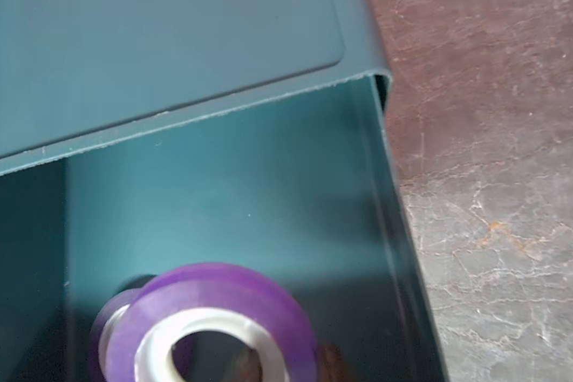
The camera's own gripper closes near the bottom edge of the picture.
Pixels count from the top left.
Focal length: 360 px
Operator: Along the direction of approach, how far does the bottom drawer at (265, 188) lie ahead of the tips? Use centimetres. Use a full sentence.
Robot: The approach-axis offset between the TCP and the bottom drawer at (265, 188) is 10.4 centimetres.
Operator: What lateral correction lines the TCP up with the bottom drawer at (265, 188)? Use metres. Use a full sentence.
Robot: The arm's lateral step to align the jaws with the bottom drawer at (265, 188) is 0.012 metres to the left.
